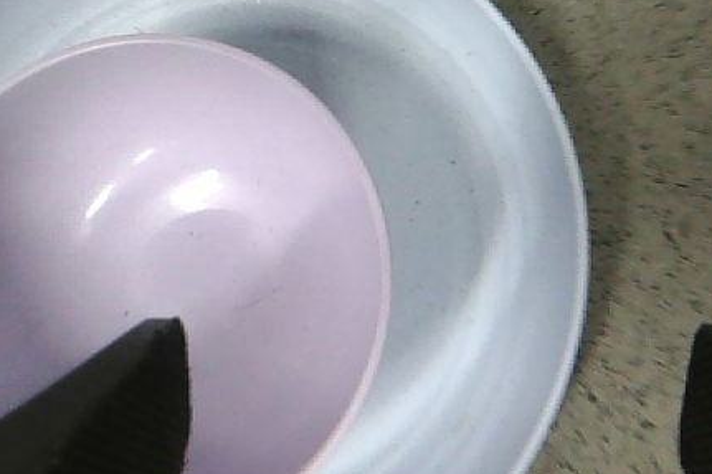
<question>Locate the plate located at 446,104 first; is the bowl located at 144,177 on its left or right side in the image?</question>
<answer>Left.</answer>
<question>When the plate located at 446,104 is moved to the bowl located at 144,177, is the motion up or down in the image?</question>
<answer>Down.</answer>
